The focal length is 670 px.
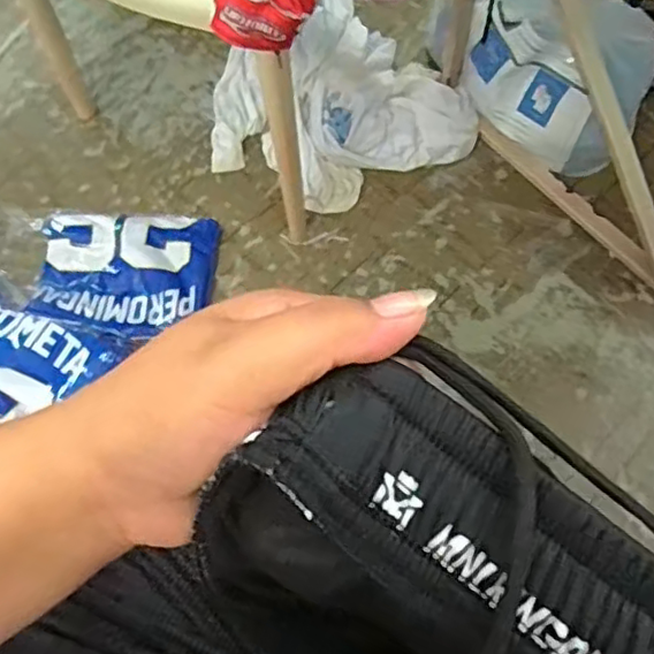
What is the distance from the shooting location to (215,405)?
194mm

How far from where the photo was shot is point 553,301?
100.1 cm

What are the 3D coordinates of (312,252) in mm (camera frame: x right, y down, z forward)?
(-22, -115, 1045)

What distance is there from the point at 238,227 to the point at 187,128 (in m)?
0.202

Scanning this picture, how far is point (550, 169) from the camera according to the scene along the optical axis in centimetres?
103.8

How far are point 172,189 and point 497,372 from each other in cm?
57.8

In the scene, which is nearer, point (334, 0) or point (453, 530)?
point (453, 530)

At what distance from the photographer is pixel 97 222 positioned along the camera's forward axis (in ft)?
3.428

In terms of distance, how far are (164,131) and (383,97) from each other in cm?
36.7

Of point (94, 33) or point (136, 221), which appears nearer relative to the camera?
point (136, 221)

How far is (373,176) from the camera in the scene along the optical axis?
1.069 meters

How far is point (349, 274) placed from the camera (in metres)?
1.030

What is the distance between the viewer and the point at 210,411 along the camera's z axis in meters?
0.194

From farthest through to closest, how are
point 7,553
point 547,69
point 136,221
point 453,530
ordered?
point 136,221 → point 547,69 → point 7,553 → point 453,530

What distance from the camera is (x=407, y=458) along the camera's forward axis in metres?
0.187

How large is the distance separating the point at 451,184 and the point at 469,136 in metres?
0.083

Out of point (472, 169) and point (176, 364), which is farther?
point (472, 169)

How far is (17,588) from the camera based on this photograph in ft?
0.750

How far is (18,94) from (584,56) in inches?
33.82

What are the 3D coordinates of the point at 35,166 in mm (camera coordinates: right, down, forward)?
(-474, -262, 1115)

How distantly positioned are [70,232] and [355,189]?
439 mm

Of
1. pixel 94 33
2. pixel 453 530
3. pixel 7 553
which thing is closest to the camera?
pixel 453 530

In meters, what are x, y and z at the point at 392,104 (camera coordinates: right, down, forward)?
(0.103, -0.350, 1.049)
